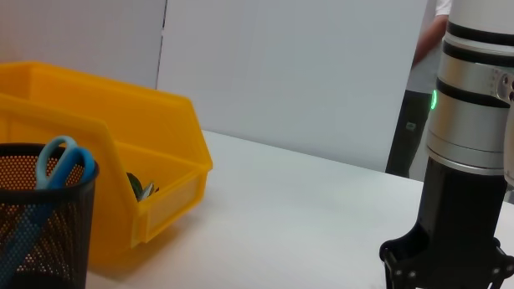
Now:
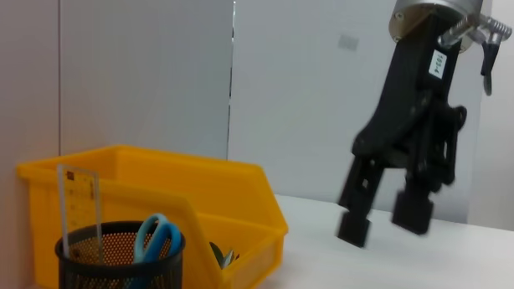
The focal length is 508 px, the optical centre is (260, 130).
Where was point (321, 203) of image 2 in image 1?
[249, 142]
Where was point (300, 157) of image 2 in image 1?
[232, 95]
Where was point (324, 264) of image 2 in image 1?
[246, 202]
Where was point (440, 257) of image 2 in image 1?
[358, 202]
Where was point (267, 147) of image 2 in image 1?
[199, 82]
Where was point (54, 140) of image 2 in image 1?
out of view
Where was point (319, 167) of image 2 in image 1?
[251, 107]
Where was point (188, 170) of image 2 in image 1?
[111, 96]
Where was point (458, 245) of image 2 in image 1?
[376, 192]
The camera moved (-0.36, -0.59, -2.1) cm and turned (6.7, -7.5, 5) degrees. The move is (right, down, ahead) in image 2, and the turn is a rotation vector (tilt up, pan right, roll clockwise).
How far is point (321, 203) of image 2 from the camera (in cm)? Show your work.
Same point in image 1: (249, 142)
Lens distortion: small
With the camera's turn undone = (249, 142) rotated by (-6.7, 7.5, -5) degrees = (320, 200)
Disparity in y = 200 − 203 = -3 px, too small to triangulate
Depth by eye ≈ 83.0 cm
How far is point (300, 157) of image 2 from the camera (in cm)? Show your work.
Same point in image 1: (232, 95)
Lens distortion: small
With the camera's turn undone = (232, 95) rotated by (-6.7, 7.5, -5) degrees = (298, 154)
Disparity in y = 154 − 157 = -3 px, too small to triangulate
Depth by eye ≈ 85.1 cm
